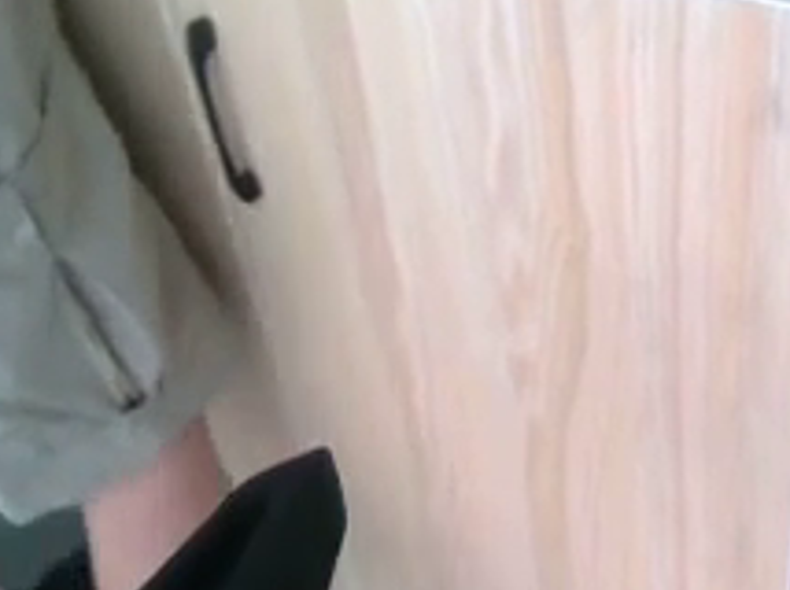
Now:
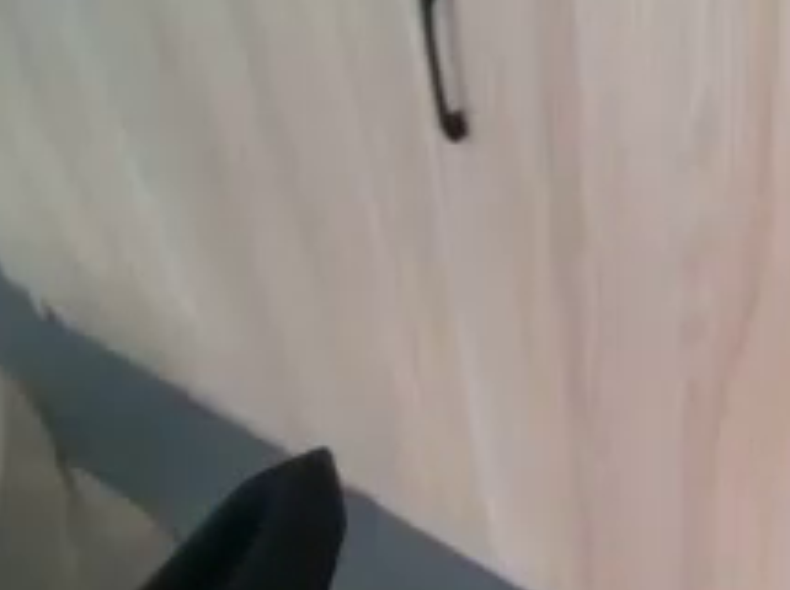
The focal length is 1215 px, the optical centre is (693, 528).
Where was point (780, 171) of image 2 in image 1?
[591, 210]
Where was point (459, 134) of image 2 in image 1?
[252, 195]
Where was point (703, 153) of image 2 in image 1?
[510, 197]
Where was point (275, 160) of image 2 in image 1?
hidden
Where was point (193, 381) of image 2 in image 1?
hidden
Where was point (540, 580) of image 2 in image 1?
out of view
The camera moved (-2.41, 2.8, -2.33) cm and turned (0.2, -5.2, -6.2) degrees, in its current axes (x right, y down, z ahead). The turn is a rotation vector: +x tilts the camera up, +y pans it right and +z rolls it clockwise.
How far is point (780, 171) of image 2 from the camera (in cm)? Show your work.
Same point in image 1: (591, 210)
Lens distortion: small
With the camera's turn undone = (591, 210) rotated by (-0.2, 5.2, 6.2) degrees = (736, 212)
Parallax in x = 736 - 780 = -44 px
Pixels from centre = 736 - 693 = 43 px
Depth = (focal length × move right - pixels from centre × move ahead) / parallax = (1215 × (-2.41) - 43 × (-2.33)) / (-44) = (-2928.15 - (-100.19)) / (-44) = -2827.96 / (-44) = 64.3 cm
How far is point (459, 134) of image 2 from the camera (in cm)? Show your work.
Same point in image 1: (252, 195)
Lens distortion: small
With the camera's turn undone = (252, 195) rotated by (-0.2, 5.2, 6.2) degrees = (410, 170)
Parallax in x = 410 - 459 = -49 px
Pixels from centre = 410 - 693 = -283 px
Depth = (focal length × move right - pixels from centre × move ahead) / parallax = (1215 × (-2.41) - (-283) × (-2.33)) / (-49) = (-2928.15 - 659.39) / (-49) = -3587.54 / (-49) = 73.2 cm
